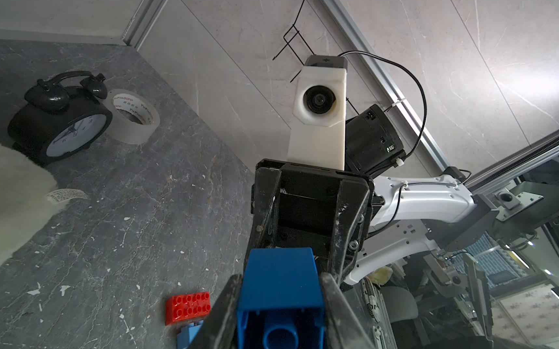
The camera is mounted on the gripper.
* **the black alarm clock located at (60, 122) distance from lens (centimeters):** 27
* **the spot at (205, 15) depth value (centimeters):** 61
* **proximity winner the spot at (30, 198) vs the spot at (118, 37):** spot at (30, 198)
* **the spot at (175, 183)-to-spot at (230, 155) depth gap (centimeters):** 22
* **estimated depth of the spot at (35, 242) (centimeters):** 27
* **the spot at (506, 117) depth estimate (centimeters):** 60
